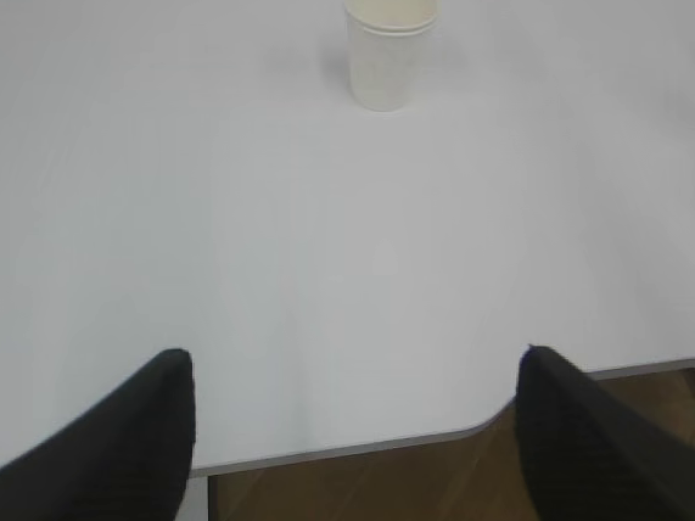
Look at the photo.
measured distance the paper cup at 388,41 to the surface at 555,158 (millimetres): 166
depth at the paper cup at 388,41 (millimetres): 449
the surface at 444,149 distance to camera (millimetres): 490
the surface at 555,158 z-depth (millimetres): 487
farther one between the surface at 682,482 and the surface at 156,174: surface at 156,174
front-most of the surface at 275,399, the surface at 119,451: surface at 119,451
true distance the surface at 156,174 to the surface at 682,482 (millimetres): 438
the surface at 312,453 depth value (millimetres): 350
